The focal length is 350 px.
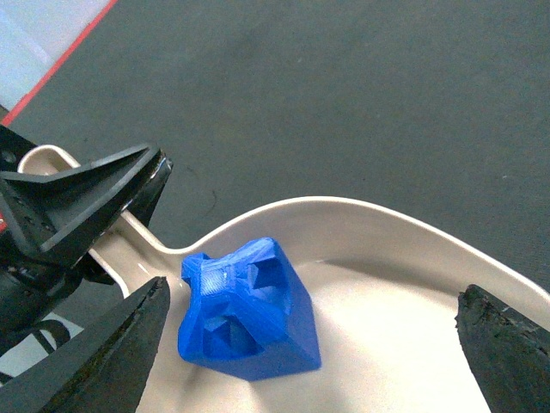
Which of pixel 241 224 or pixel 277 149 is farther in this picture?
pixel 277 149

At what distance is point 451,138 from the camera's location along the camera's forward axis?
0.39 metres

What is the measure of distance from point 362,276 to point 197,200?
31.0 cm

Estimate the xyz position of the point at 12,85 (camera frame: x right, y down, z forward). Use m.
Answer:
(-0.657, -0.311, 0.827)

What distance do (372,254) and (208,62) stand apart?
567mm

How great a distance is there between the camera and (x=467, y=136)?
0.38 meters

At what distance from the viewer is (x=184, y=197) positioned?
47.3cm

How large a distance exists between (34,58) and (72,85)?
19.0 centimetres

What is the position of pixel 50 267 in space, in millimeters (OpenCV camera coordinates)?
(-124, 29, 182)

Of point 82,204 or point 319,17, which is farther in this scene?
point 319,17

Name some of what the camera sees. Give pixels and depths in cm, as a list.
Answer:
- tray floor [404,344]: 18.2 cm

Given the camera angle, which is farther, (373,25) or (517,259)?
(373,25)

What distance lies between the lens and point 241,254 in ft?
0.50

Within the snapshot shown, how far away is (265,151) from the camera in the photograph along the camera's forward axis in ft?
1.53

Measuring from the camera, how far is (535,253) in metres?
0.30

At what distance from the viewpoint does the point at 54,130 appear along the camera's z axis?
705mm

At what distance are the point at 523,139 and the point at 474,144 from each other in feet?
0.15

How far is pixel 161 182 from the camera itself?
0.693 feet
